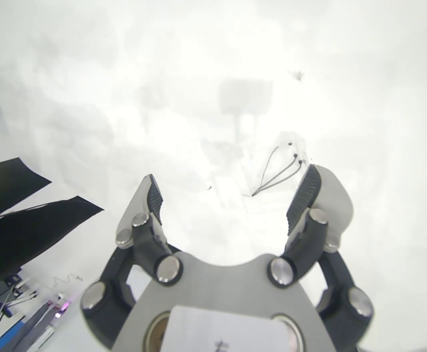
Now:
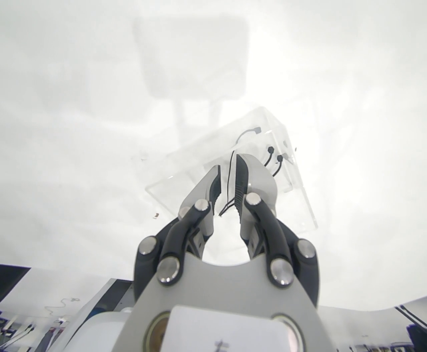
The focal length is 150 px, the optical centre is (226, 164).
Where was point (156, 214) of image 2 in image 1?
[210, 187]
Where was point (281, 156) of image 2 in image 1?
[301, 161]
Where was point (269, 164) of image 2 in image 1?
[293, 165]
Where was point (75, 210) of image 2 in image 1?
[163, 172]
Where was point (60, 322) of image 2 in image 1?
[58, 298]
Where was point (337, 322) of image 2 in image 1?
out of view
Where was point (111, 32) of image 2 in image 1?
[229, 85]
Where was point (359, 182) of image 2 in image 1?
[354, 191]
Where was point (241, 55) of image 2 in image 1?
[287, 103]
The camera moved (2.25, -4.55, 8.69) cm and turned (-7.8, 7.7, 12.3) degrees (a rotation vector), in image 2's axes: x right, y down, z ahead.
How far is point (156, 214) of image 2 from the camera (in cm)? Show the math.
Match in image 1: (210, 187)
Lens distortion: small
Without the rotation = (210, 187) rotated by (7.8, -7.7, -12.3) degrees = (193, 172)
Parallax in y = 172 − 214 = -42 px
Pixels from centre = 172 − 164 = 8 px
Depth = (focal length × move down − pixels from centre × move ahead) ÷ parallax = (150 × (-4.55) − 8 × 8.69) ÷ (-42) = (-682.5 − 69.52) ÷ (-42) = -752.02 ÷ (-42) = 17.9 cm
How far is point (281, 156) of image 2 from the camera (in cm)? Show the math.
Match in image 1: (301, 161)
Lens distortion: small
Without the rotation = (301, 161) rotated by (7.8, -7.7, -12.3) degrees = (274, 128)
Parallax in y = 128 − 156 = -28 px
Pixels from centre = 128 − 164 = -36 px
Depth = (focal length × move down − pixels from centre × move ahead) ÷ parallax = (150 × (-4.55) − (-36) × 8.69) ÷ (-28) = (-682.5 − (-312.84)) ÷ (-28) = -369.66 ÷ (-28) = 13.2 cm
